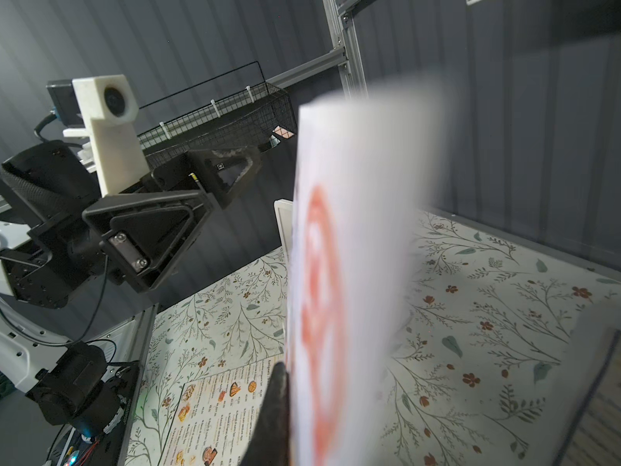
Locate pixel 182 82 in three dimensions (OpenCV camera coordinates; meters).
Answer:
(-0.288, -0.314, 0.562)

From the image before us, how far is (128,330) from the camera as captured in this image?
640 mm

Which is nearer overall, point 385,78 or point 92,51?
point 92,51

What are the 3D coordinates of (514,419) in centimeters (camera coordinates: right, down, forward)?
(20.5, 17.6, 28.4)

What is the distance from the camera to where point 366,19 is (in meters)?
0.601

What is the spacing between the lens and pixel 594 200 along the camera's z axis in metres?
0.396

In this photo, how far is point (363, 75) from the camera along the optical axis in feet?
2.277

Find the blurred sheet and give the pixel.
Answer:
[347,242]

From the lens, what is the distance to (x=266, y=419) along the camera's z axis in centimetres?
6.7

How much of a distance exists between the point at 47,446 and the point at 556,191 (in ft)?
3.044

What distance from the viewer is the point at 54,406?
1.146 feet

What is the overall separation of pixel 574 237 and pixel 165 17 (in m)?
0.831

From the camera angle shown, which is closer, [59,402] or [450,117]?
[59,402]

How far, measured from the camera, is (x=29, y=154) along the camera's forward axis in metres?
0.207

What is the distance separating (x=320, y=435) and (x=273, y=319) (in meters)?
0.469

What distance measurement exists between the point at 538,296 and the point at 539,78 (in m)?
0.281

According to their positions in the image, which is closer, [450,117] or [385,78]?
[450,117]

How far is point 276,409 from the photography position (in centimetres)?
7.1
